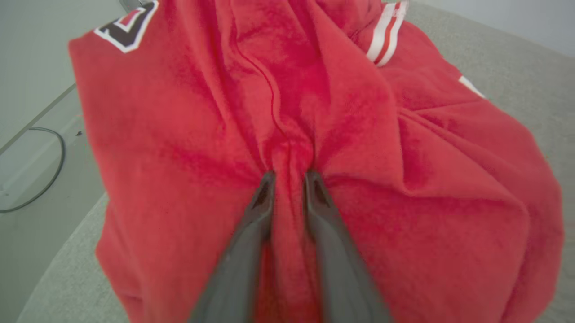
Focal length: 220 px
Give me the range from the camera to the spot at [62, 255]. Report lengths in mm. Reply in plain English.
From the viewpoint of this photo, the spot at [62, 255] is 132 millimeters away.
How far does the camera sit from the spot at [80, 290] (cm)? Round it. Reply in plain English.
The estimated depth of the spot at [80, 290] from the camera is 12 centimeters.
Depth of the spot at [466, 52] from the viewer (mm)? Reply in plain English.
From where the picture was taken, the spot at [466, 52] is about 173 millimeters away.
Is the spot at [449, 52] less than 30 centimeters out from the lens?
yes
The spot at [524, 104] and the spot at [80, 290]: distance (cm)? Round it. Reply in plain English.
A straight line from the spot at [524, 104] to the spot at [80, 290] would be 32 centimeters long.
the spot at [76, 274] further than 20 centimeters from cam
no
